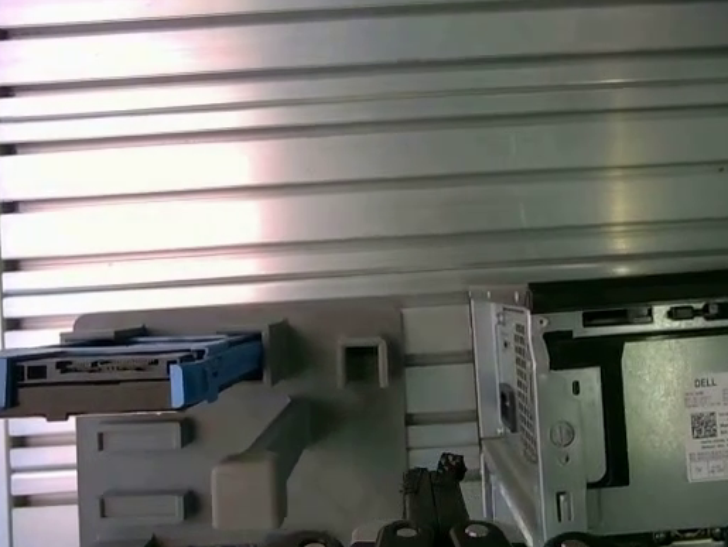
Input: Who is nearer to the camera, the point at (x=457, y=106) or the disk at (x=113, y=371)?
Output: The disk at (x=113, y=371).
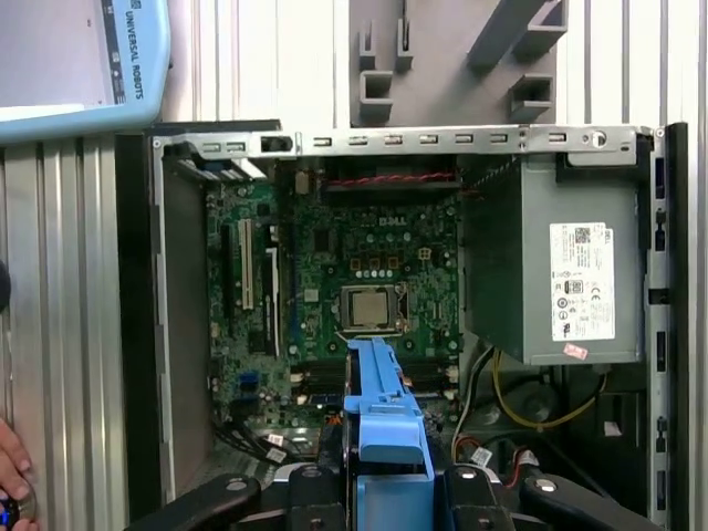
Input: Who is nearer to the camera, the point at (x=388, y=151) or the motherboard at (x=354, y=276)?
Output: The point at (x=388, y=151).
